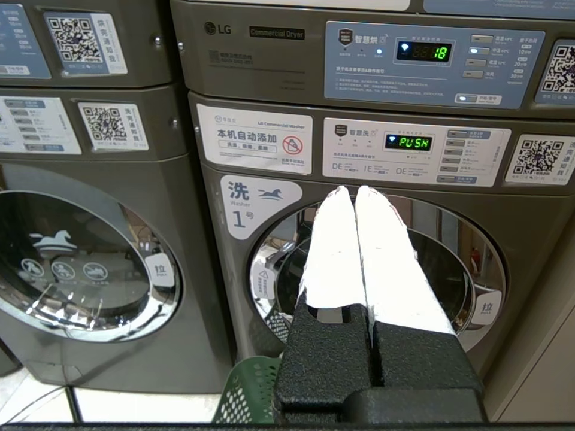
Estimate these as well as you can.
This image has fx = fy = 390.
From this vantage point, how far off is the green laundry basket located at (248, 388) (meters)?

Depth: 1.00 m.

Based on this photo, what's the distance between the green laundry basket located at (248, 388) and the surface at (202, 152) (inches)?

That's roughly 25 in.

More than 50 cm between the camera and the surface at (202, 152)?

yes

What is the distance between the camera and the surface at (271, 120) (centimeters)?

61 cm or so.

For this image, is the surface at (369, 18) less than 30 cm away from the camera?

no

